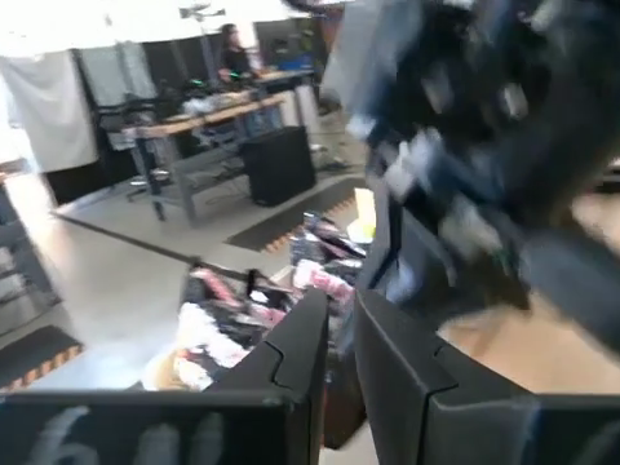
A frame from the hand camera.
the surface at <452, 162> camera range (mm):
151
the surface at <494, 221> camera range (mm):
143
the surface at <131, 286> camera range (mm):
2704
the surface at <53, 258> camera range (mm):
3421
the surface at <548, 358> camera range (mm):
324
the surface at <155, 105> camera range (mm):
3603
